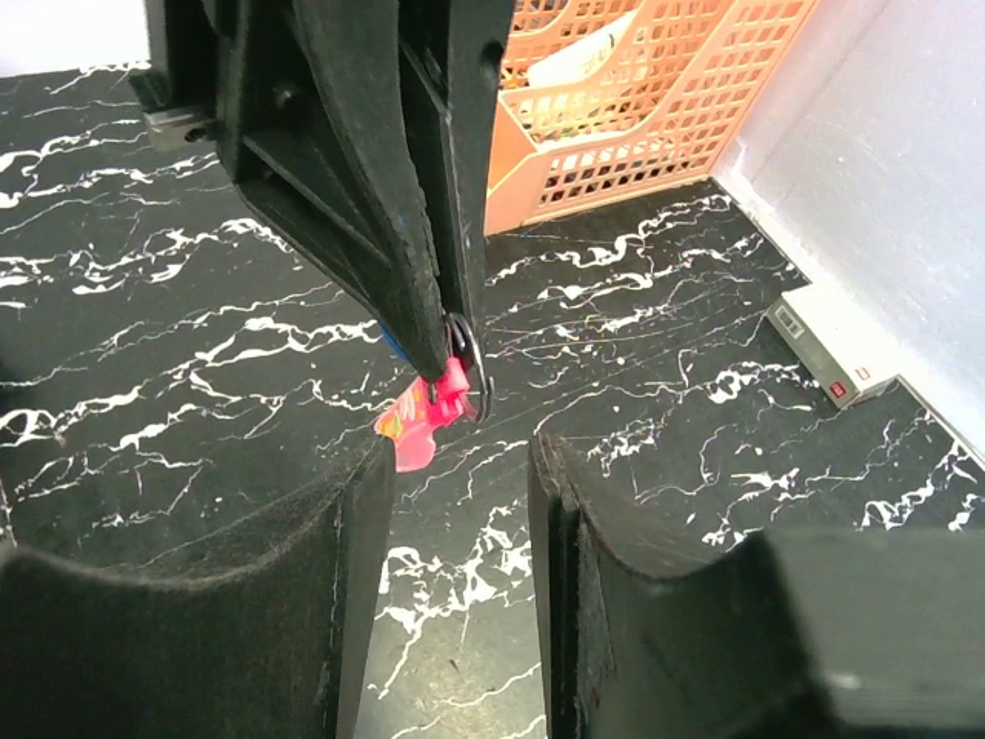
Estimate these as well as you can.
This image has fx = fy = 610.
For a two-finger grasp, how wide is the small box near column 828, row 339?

6.5 centimetres

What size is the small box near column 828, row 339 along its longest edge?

11.8 centimetres

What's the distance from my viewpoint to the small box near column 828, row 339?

54.0 centimetres

